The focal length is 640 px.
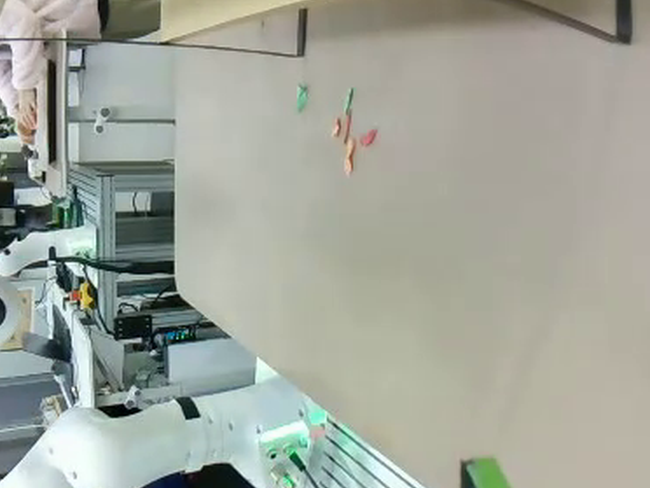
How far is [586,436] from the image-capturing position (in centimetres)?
43.1

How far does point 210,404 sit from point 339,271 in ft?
1.17

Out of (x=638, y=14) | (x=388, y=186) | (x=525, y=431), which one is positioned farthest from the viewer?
(x=388, y=186)

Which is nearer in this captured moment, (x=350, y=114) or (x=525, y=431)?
(x=525, y=431)

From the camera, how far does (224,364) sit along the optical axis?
2234 mm

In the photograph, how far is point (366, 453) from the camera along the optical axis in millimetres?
825

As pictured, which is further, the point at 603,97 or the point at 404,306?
the point at 404,306

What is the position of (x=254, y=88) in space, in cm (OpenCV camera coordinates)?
(-8.8, -20.2, 80.6)

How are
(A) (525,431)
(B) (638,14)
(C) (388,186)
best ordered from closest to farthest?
(B) (638,14) → (A) (525,431) → (C) (388,186)

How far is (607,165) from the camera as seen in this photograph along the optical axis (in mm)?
411

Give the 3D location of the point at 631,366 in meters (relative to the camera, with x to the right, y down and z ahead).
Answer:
(0.212, 0.079, 0.399)

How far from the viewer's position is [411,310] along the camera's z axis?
1.998ft

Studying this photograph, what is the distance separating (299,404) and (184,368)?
1361mm

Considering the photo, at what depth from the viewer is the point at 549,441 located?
0.46 metres

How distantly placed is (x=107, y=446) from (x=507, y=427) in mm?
541

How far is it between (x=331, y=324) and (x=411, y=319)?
5.24 inches

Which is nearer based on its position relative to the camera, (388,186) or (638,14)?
(638,14)

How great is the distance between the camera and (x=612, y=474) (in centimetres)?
40.8

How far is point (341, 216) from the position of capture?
68.5 cm

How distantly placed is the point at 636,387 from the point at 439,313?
0.21 m

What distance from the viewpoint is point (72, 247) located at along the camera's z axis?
2221 mm

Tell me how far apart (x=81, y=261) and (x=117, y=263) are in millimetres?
137

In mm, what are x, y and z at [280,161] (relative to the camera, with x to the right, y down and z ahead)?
(-53, -100, 769)
